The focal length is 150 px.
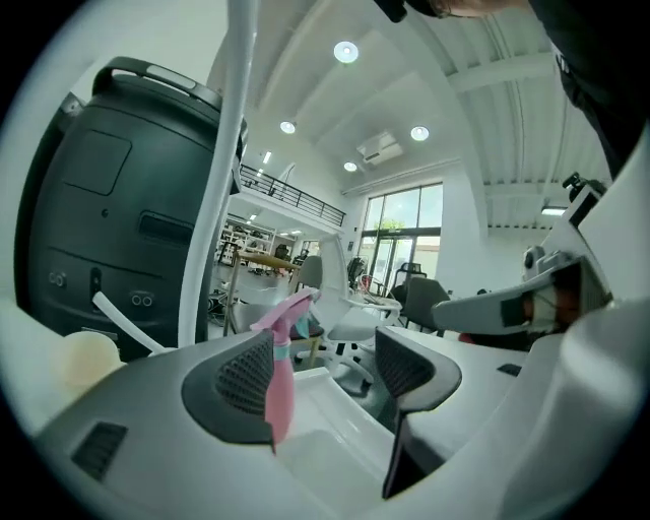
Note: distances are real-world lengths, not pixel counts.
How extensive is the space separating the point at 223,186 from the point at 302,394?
1.010 feet

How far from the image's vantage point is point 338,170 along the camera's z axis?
20.809ft

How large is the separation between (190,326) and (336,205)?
24.116 feet

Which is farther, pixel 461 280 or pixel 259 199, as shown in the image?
pixel 259 199

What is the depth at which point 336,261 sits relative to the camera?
81.3 centimetres

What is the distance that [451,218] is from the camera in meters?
3.61

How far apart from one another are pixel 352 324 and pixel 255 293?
90.07 inches

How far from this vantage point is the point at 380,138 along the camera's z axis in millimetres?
4122

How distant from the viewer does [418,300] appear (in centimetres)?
125.3

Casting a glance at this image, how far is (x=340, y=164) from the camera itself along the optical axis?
592.5 cm

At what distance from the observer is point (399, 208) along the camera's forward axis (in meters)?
5.29

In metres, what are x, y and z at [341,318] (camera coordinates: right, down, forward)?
(0.082, 0.298, 0.734)

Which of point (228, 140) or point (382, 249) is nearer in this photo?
point (228, 140)

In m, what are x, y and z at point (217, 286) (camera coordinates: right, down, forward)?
(-1.723, 0.450, 2.151)

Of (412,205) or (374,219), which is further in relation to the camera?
(374,219)

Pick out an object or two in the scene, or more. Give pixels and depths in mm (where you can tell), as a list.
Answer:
- bottle (275, 379)
- white arched faucet (218, 204): 100 mm

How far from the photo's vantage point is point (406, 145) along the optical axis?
4.14 metres

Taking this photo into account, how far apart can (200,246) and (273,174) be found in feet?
22.12
